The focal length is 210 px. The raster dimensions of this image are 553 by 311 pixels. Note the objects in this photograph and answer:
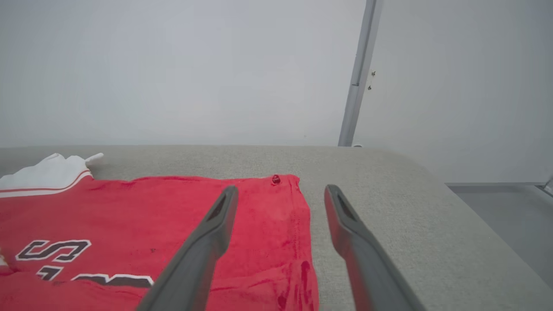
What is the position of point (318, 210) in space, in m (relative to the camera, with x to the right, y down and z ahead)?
(0.053, 0.070, 0.267)

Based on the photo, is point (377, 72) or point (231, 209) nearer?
point (231, 209)

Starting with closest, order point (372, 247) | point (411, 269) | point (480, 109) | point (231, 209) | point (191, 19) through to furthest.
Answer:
point (372, 247) < point (231, 209) < point (411, 269) < point (191, 19) < point (480, 109)

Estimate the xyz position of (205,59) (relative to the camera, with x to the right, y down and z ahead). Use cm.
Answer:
(-16.9, -23.0, 50.9)

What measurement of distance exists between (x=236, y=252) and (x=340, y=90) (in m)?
0.493

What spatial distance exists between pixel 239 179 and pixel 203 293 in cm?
25.4

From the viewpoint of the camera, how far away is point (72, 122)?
559 mm

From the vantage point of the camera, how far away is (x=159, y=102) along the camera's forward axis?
1.810 feet

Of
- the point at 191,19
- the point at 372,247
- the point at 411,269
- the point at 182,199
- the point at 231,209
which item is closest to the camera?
the point at 372,247

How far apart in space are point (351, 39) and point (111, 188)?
56.8 cm

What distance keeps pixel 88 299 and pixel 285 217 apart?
19.1 centimetres

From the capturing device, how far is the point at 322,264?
0.207 m

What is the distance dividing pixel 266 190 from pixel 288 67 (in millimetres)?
364

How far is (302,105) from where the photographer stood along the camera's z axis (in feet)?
1.900

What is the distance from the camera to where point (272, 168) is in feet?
1.140

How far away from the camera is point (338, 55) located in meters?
0.524

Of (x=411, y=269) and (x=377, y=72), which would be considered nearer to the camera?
(x=411, y=269)

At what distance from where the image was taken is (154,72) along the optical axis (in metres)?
0.516

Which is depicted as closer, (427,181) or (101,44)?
(427,181)

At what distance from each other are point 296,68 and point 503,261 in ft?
1.636

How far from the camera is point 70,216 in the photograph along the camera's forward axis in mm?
247

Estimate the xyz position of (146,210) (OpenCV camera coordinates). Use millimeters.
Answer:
(-156, 67, 255)

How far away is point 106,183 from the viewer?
0.295 metres
